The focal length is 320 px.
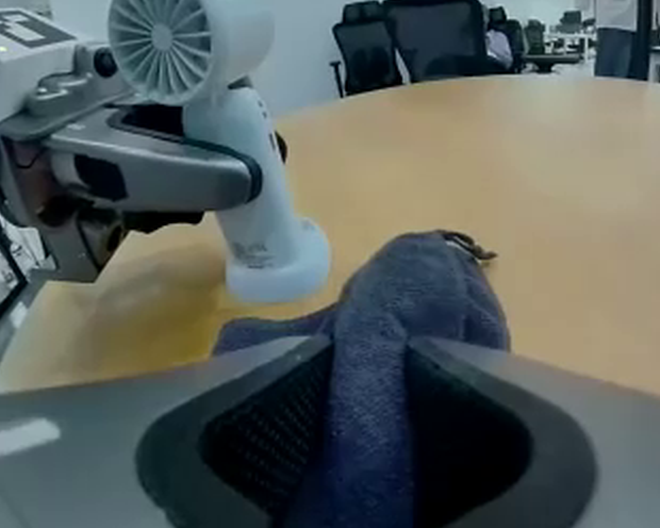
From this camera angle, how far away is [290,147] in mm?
409

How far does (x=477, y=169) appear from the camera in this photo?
10.08 inches

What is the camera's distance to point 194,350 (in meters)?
0.166

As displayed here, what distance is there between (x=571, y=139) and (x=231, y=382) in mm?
368

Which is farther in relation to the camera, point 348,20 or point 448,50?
point 348,20

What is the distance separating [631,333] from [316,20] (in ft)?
8.546

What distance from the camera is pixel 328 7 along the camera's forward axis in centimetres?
190.3

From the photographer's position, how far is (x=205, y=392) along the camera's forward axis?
0.251 ft

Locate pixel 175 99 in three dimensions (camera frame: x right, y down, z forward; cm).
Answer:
(-6.5, -6.3, 11.4)

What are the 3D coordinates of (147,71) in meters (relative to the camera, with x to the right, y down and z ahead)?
(-0.078, -0.074, 0.110)

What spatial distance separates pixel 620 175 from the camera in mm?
192

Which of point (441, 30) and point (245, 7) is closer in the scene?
point (245, 7)

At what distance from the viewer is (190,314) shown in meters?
0.189

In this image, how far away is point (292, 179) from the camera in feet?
1.045

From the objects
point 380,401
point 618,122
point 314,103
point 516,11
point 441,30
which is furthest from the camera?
point 516,11

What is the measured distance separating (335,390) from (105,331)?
162 mm

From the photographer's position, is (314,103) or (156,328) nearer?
(156,328)

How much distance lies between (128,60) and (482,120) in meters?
0.399

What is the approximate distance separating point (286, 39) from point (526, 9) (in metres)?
4.143

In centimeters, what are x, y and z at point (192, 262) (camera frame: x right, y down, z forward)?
(-9.9, 0.2, 23.1)

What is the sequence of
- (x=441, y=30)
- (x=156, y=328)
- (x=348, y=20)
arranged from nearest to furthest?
1. (x=156, y=328)
2. (x=441, y=30)
3. (x=348, y=20)

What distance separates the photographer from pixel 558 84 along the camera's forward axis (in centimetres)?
47.1
